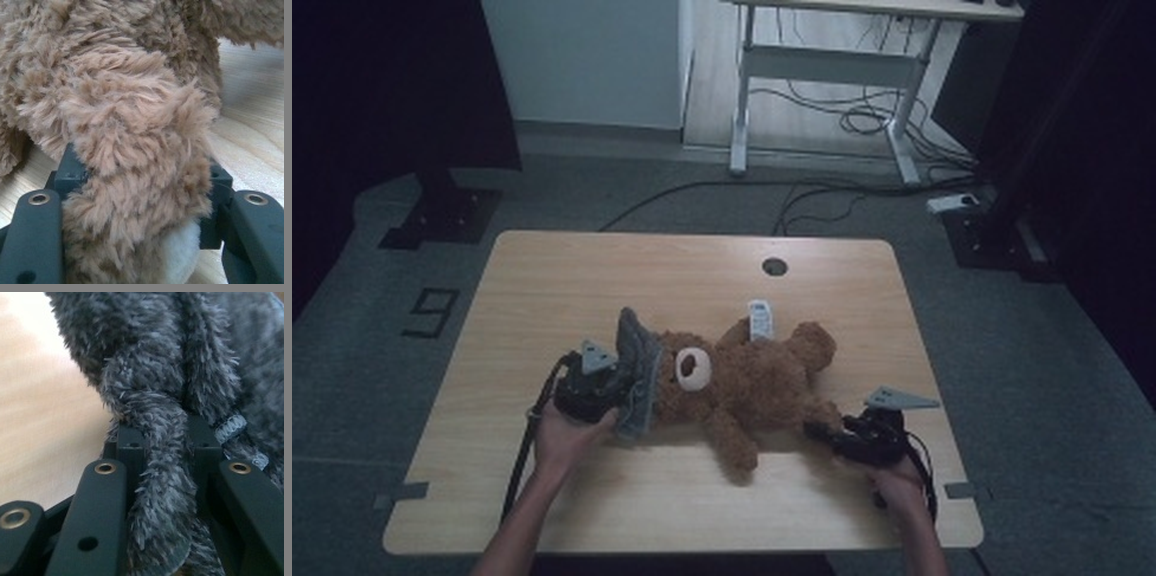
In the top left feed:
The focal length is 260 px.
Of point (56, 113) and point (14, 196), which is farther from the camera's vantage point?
point (14, 196)

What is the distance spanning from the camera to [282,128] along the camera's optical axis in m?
0.144

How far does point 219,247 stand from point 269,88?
0.381 feet

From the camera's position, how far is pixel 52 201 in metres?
0.068

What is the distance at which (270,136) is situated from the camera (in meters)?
0.143

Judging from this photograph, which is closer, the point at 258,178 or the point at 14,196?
the point at 258,178

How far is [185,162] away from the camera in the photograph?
7.3 centimetres

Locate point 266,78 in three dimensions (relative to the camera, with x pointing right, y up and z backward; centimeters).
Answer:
(7.6, 3.9, -17.0)

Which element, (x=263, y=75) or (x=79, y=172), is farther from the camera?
(x=263, y=75)

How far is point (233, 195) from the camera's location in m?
0.077

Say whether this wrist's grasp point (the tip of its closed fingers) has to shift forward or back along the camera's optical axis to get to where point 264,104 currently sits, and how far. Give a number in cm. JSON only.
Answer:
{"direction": "forward", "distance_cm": 4.5}

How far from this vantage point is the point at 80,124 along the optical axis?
0.251 ft

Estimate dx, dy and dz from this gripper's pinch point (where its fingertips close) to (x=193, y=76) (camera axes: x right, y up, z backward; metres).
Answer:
(0.029, 0.037, -0.010)

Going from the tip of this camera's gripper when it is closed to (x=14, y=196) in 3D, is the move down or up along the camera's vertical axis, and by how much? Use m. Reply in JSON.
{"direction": "down", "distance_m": 0.030}

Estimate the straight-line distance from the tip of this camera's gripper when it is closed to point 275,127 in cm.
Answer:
8.4

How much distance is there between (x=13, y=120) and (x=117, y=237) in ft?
0.267

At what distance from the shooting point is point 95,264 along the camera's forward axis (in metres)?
0.065

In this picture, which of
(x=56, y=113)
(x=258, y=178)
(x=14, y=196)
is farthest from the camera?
(x=14, y=196)

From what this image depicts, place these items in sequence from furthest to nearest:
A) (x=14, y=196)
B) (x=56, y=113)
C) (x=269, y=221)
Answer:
1. (x=14, y=196)
2. (x=56, y=113)
3. (x=269, y=221)

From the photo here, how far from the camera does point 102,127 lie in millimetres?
75

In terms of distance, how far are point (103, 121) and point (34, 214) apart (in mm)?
32

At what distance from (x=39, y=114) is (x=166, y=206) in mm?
56

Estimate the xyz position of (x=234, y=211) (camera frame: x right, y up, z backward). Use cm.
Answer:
(2.4, -1.8, -7.2)

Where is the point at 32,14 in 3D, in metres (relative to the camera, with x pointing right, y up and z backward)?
(-0.047, 0.055, -0.105)

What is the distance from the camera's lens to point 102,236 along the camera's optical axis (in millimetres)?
66

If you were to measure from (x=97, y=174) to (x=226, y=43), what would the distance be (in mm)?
174

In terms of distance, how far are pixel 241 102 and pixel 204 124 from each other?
3.83 inches
